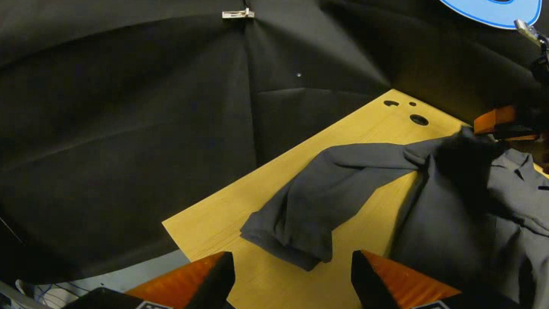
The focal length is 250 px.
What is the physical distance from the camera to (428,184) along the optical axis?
13.45 inches

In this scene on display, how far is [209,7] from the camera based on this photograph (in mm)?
516

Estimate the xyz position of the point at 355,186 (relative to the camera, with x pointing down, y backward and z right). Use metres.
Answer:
(0.059, -0.366, 0.128)

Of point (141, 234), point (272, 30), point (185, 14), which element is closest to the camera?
point (185, 14)

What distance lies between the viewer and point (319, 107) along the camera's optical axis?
2.660ft

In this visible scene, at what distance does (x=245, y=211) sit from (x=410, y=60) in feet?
2.06

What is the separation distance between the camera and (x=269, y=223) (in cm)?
30.2

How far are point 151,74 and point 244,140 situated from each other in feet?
1.24

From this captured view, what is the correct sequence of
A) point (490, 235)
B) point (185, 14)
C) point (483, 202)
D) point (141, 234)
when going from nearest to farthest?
point (490, 235)
point (483, 202)
point (185, 14)
point (141, 234)

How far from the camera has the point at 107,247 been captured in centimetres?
71.8

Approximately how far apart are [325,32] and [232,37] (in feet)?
0.92

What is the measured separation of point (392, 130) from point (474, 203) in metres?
0.28

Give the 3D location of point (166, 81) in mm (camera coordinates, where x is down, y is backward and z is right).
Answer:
(-216, -573, -289)

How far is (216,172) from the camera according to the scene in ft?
2.59

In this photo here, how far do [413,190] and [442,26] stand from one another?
18.10 inches

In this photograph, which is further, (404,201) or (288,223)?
(404,201)

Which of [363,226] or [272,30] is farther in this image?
[272,30]

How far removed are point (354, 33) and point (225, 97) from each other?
456mm

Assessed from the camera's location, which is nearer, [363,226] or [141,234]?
[363,226]

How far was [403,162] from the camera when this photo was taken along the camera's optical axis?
414 millimetres

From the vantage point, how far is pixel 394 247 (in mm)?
278

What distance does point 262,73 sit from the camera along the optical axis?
69.7cm

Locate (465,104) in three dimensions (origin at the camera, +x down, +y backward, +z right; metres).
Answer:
(-0.160, -0.513, 0.533)
